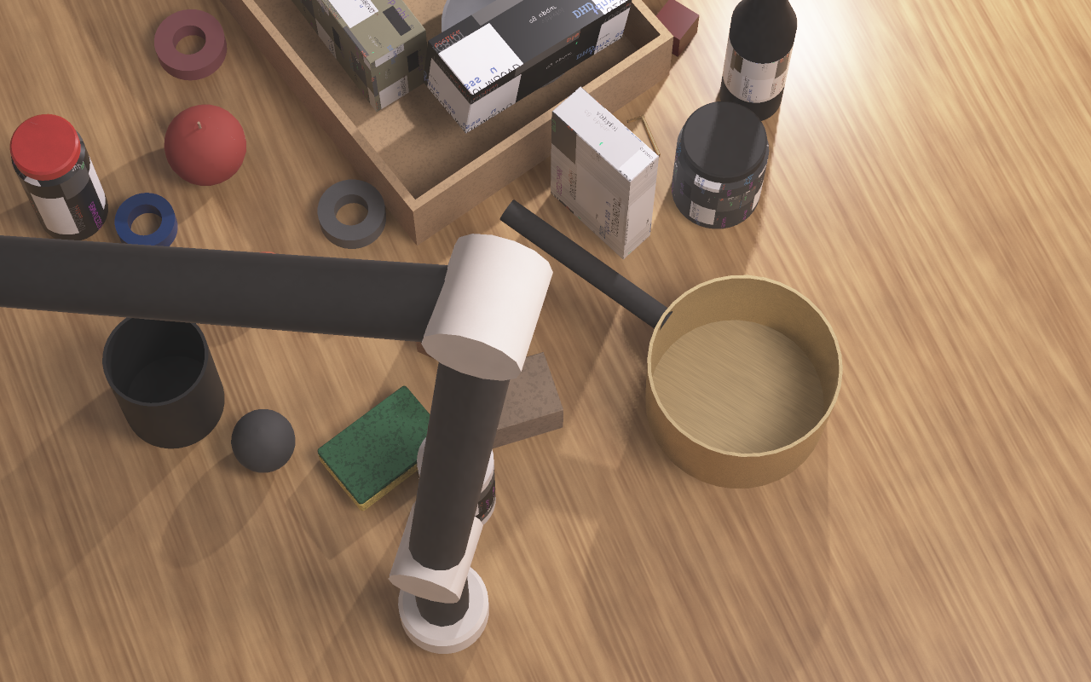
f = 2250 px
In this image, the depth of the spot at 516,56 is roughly 2.0 m.
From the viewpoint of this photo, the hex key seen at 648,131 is 2.1 m away.
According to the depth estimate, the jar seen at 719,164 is 2.0 m from the camera.
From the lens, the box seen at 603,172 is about 2.0 m away.
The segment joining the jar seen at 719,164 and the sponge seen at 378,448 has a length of 0.4 m.
